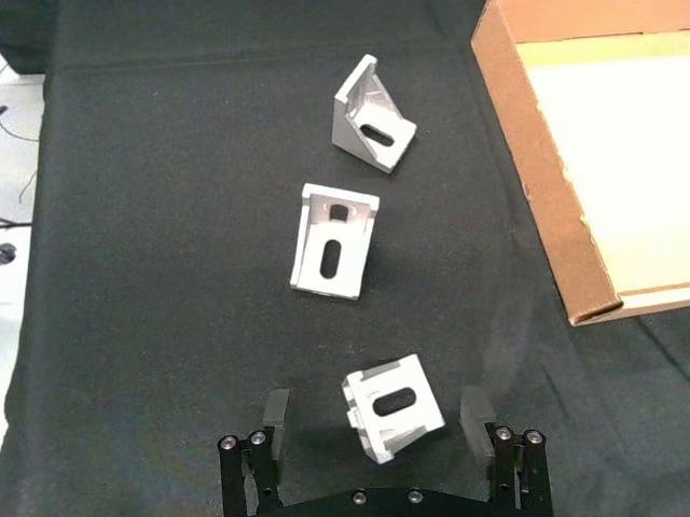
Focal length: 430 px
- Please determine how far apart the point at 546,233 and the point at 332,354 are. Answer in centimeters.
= 13.5
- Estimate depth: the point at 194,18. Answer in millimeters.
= 275
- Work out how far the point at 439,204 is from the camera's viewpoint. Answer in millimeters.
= 243
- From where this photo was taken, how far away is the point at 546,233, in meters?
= 0.234
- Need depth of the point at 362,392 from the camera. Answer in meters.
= 0.170
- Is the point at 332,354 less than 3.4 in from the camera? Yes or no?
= no
